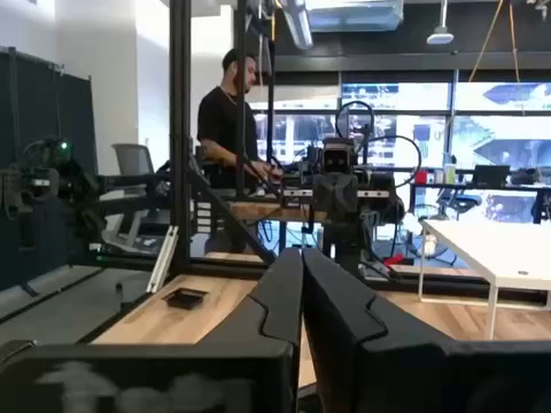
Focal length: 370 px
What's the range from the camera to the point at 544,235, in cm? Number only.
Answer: 56.6
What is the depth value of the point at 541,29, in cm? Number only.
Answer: 404.9
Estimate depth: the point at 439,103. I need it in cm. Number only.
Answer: 436.7
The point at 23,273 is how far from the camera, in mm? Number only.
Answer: 2697
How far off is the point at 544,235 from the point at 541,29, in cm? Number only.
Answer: 473.1
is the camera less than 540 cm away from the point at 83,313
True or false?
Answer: True.
